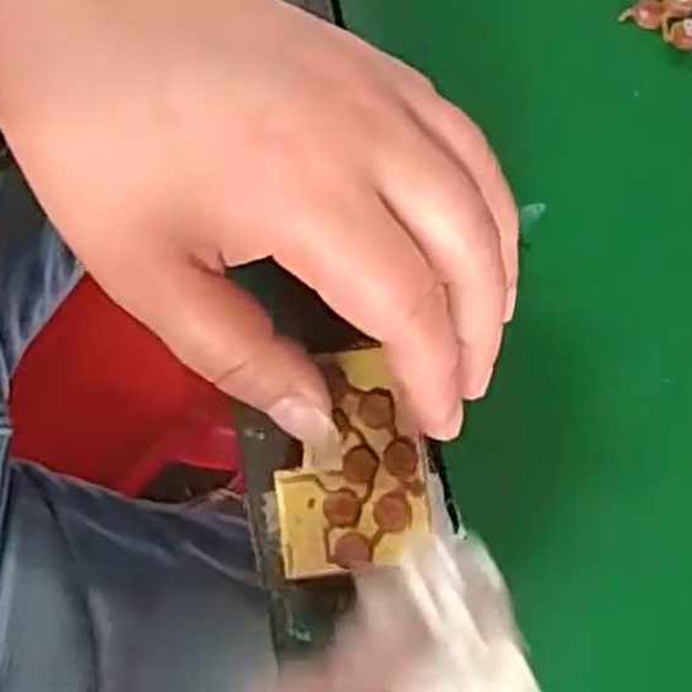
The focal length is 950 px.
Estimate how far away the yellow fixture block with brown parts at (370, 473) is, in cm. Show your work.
Endpoints: (353, 348), (353, 572)
Real size ≈ 5.5 cm
Size in the image = 572 − 348 = 224 px
Depth = focal length × real size ÷ size in the image = 950 × 5.5 ÷ 224 = 23.3 cm
